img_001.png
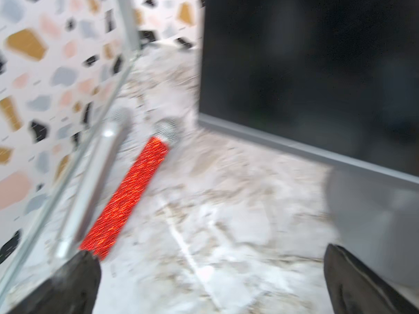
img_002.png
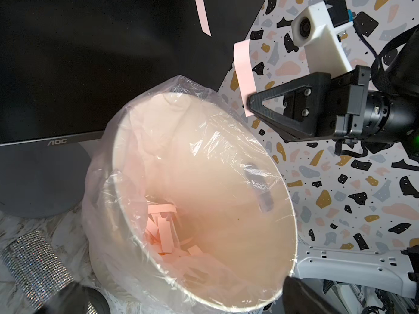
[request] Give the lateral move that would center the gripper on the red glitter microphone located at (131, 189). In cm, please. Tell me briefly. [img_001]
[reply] 12.1 centimetres to the left.
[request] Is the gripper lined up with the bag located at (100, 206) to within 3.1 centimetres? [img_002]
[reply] No.
